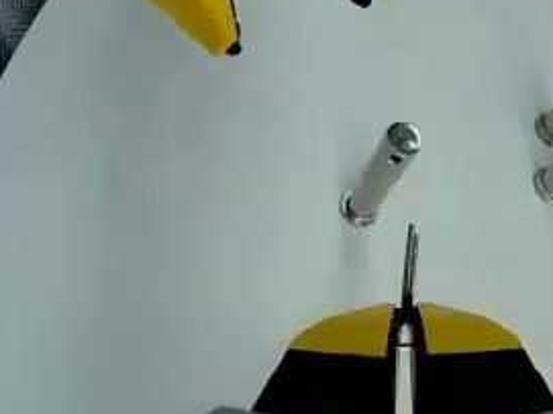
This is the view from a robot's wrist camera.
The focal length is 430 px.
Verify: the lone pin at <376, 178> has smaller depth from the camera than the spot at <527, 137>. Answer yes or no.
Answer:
Yes
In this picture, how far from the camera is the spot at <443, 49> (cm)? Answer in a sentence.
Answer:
Its depth is about 25.3 centimeters.
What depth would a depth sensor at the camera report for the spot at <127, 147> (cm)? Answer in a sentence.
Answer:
Its depth is about 19.9 centimeters.
